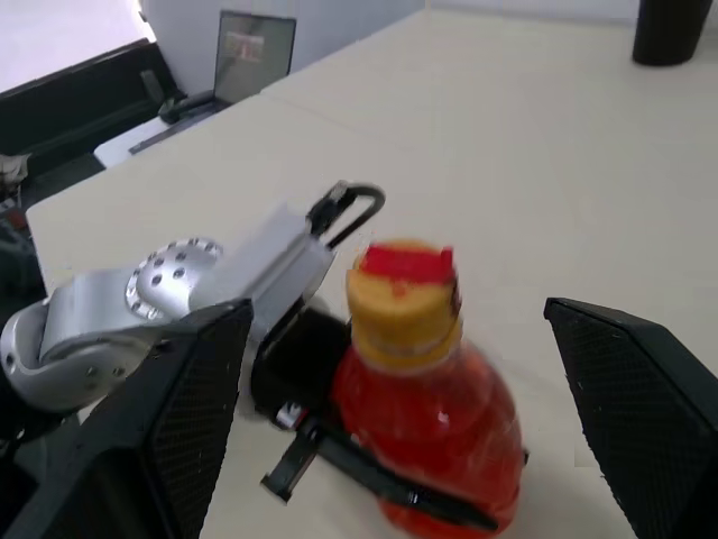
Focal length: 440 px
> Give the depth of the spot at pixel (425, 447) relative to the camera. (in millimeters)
The spot at pixel (425, 447) is at a depth of 137 mm.
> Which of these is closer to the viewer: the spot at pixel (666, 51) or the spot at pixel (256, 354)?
Comparing the spot at pixel (666, 51) and the spot at pixel (256, 354), the smaller distance from the camera belongs to the spot at pixel (256, 354).
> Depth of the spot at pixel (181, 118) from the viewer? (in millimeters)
From where the picture was taken, the spot at pixel (181, 118) is about 1086 mm away.
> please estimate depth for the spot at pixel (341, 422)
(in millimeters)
The picture puts the spot at pixel (341, 422) at a depth of 163 mm.
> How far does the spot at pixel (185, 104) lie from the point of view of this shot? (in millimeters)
From where the picture was taken, the spot at pixel (185, 104) is about 1081 mm away.
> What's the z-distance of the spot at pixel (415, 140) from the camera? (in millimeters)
The camera sees the spot at pixel (415, 140) at a depth of 503 mm.
